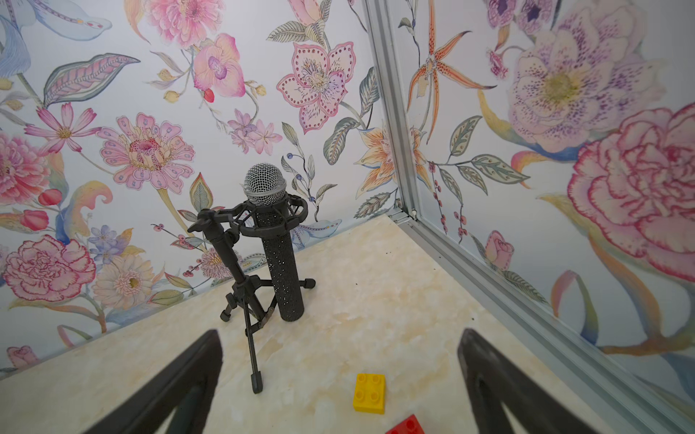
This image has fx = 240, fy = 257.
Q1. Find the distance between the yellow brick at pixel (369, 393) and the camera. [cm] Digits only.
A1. 26

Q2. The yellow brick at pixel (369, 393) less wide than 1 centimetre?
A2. No.

